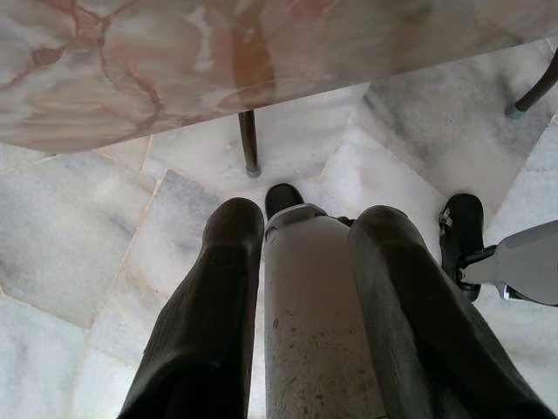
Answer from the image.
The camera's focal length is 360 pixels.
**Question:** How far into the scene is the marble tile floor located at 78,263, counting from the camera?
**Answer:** around 64.4 centimetres

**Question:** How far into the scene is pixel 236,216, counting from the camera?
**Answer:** around 9.5 centimetres

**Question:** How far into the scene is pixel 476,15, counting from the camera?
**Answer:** around 27.1 centimetres

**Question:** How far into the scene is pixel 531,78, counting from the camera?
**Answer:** around 61.6 centimetres

